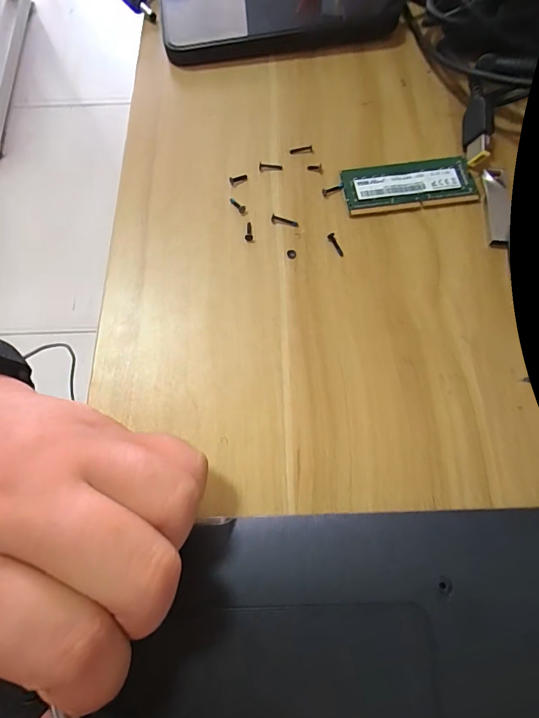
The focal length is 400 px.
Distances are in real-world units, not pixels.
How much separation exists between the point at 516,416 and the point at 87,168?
1492 mm

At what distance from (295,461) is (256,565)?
0.046 meters

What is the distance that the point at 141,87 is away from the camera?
25.3cm

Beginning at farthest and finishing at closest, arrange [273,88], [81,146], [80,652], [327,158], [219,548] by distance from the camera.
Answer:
[81,146] → [273,88] → [327,158] → [219,548] → [80,652]

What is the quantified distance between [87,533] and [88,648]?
25 millimetres

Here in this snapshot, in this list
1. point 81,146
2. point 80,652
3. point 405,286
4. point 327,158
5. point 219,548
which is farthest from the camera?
point 81,146

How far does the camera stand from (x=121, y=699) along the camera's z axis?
0.373ft

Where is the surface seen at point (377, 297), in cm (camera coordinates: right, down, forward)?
(5.2, -3.0, 19.2)

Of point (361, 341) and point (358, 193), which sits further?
point (358, 193)

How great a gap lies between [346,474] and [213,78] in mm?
248

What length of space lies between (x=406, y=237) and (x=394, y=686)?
0.605ft

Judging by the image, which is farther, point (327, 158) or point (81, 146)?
point (81, 146)

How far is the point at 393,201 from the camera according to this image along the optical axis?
20.9 centimetres

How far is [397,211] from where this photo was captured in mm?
208

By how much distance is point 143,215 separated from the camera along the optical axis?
0.216 m

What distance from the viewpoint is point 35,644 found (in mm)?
91

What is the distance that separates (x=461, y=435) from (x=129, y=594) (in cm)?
14.0

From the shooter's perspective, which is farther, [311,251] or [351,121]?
[351,121]

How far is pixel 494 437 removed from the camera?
16.8cm

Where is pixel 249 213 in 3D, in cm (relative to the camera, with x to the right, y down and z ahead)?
(-1.1, -7.7, 21.0)

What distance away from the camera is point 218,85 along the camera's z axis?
245 mm

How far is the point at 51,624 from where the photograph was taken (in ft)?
0.306

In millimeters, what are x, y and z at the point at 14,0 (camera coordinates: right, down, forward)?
(-779, -1094, 1208)
